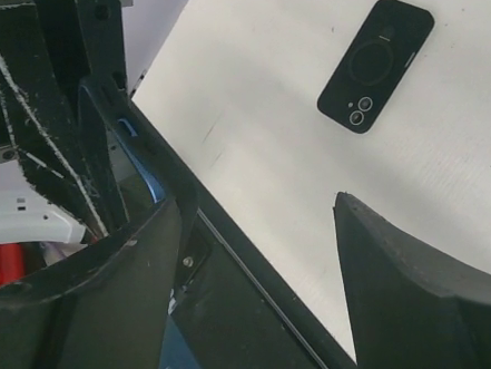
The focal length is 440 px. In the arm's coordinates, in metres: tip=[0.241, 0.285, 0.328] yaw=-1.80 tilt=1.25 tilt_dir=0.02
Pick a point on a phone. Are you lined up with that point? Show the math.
Phone: pixel (396, 28)
Where the gripper would land if it went straight down: (465, 248)
Error right in the picture: about -0.038 m
Error up in the picture: about 0.237 m
Picture right, in the arm's axes = (cos(yaw), sin(yaw)) = (cos(-1.80), sin(-1.80)) = (-0.227, -0.974)
Picture up, in the arm's axes = (-sin(yaw), cos(yaw)) = (0.974, -0.227)
Move = error right * picture right + error up * picture up = -0.038 * (-0.227, -0.974) + 0.237 * (0.974, -0.227) = (0.239, -0.017) m
Target = tip + move = (0.241, 0.285) + (0.239, -0.017) = (0.480, 0.268) m
Distance to move = sqrt(0.239^2 + (-0.017)^2) = 0.240 m
Lined up (within 0.02 m)? 0.240 >= 0.02, so no
